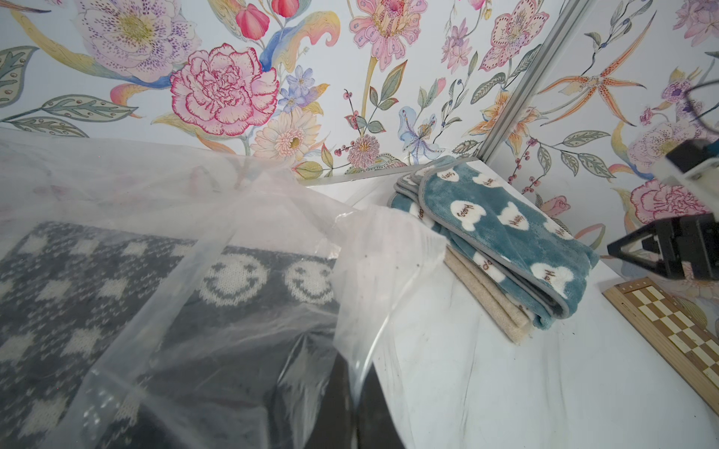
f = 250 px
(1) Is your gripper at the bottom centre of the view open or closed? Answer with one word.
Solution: Closed
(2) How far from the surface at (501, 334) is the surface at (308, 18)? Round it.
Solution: 0.54 m
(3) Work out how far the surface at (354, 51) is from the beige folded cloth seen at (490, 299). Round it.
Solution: 0.46 m
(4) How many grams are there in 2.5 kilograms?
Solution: 2,500 grams
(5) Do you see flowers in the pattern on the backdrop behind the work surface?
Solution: Yes, there are flowers.
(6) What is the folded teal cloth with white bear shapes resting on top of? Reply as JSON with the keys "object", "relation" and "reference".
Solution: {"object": "folded teal cloth with white bear shapes", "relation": "on", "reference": "folded beige cloth"}
